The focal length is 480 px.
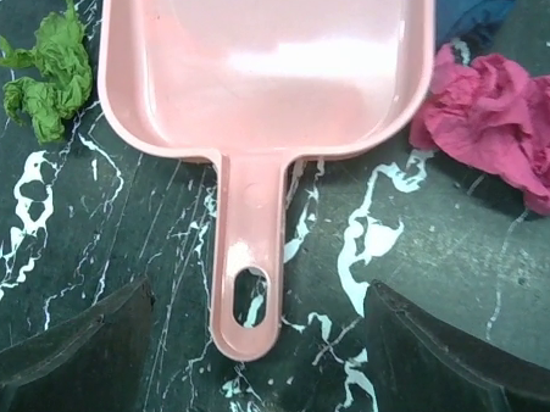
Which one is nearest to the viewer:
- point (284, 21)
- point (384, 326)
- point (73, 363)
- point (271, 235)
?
point (73, 363)

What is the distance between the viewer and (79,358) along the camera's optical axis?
0.284 feet

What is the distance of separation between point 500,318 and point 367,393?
62 millimetres

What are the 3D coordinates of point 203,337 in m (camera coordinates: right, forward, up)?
(-0.033, 0.213, -0.059)

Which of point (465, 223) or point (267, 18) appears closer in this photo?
point (465, 223)

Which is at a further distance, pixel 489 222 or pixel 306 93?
pixel 306 93

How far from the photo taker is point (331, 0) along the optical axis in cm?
21.8

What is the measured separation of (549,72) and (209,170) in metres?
0.154

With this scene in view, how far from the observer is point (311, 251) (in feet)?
0.694

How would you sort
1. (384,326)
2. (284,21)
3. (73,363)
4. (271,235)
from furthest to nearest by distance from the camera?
(284,21) > (271,235) > (384,326) > (73,363)

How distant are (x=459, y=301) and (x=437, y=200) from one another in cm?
4.3

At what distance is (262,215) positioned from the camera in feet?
0.635

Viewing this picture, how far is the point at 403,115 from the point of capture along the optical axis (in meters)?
0.182

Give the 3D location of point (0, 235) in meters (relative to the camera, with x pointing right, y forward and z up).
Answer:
(-0.142, 0.241, -0.015)

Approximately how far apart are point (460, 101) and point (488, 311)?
3.32 inches

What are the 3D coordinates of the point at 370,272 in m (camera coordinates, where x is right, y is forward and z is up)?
(0.041, 0.205, -0.029)

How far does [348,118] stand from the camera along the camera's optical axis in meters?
0.218

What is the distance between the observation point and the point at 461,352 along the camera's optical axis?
0.089 m

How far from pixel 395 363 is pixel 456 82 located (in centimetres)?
12.4

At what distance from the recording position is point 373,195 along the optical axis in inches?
8.32

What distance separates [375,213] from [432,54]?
0.222ft

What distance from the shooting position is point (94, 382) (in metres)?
0.094

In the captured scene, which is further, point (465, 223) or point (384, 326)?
point (465, 223)
